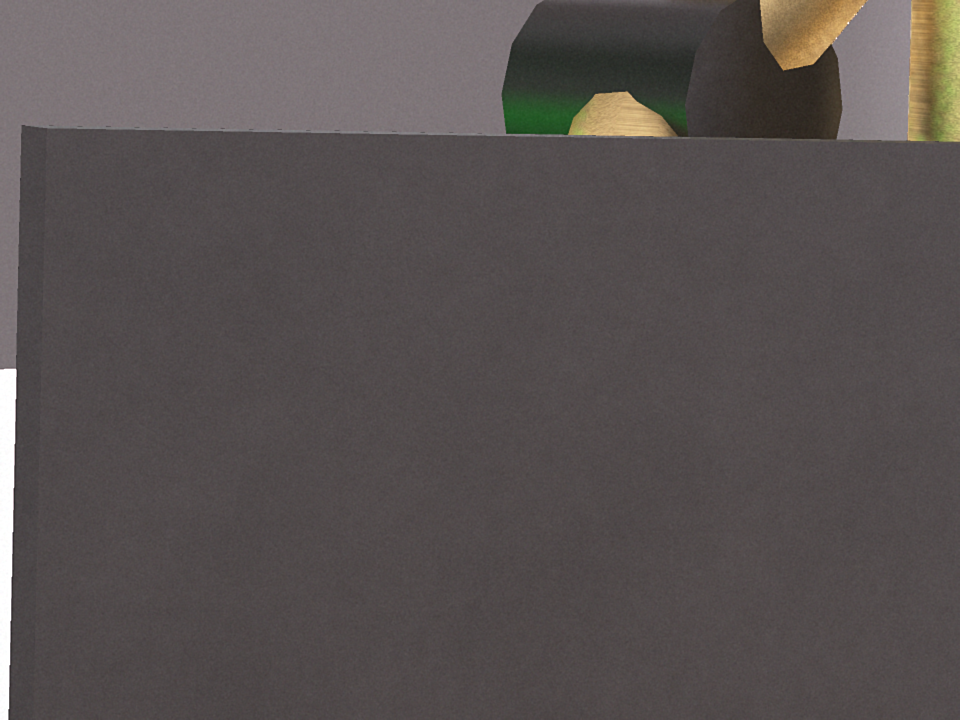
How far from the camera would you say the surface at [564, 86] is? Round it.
It's 5 feet away.

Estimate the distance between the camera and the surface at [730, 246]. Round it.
4 feet from the camera.

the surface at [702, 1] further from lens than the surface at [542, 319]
Yes.

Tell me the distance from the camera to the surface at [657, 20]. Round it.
It's roughly 5 feet from the lens.

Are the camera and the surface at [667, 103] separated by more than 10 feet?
No.

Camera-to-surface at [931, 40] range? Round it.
The surface at [931, 40] sits about 5 feet away.

